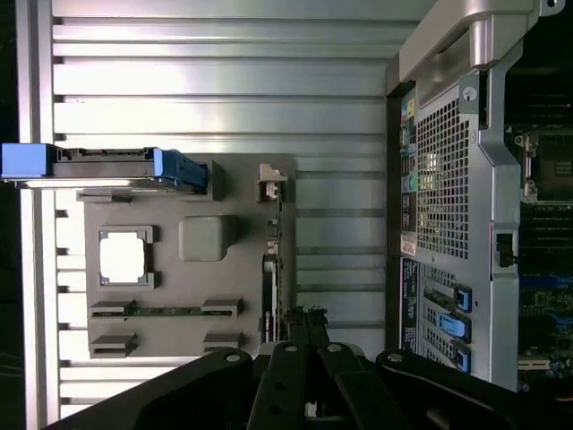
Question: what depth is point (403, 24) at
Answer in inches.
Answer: The depth is 14.2 inches.

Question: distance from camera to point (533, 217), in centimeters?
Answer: The camera is 35.3 centimeters from point (533, 217).

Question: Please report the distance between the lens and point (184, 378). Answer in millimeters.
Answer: 89 millimeters from the camera.

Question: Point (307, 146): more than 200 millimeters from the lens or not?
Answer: yep

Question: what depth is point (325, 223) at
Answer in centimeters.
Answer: Close to 36.9 centimeters.

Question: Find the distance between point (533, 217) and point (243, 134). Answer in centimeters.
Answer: Estimated: 30.6 centimeters.

